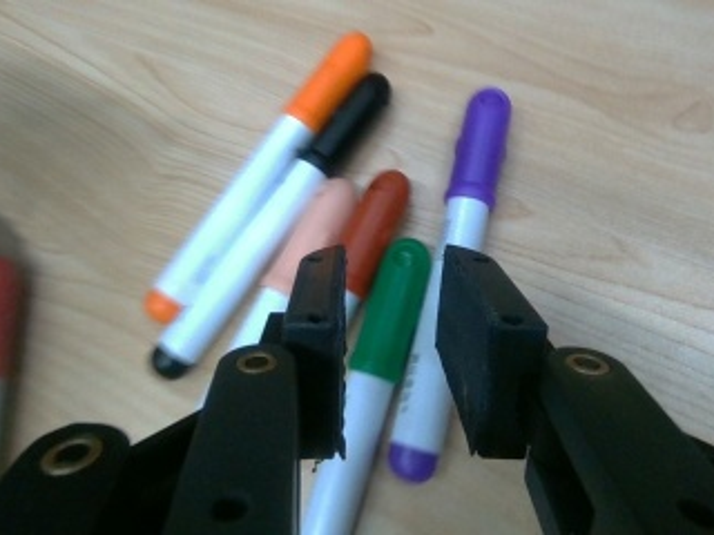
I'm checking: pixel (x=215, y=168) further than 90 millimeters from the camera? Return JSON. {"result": true}
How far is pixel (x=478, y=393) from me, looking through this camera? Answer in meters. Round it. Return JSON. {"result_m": 0.08}
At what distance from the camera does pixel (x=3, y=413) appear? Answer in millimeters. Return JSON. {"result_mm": 171}
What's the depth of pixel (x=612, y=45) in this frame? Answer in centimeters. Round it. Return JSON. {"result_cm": 19}
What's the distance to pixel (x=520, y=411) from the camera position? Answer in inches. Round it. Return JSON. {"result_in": 3}
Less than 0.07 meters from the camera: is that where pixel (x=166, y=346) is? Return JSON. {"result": false}
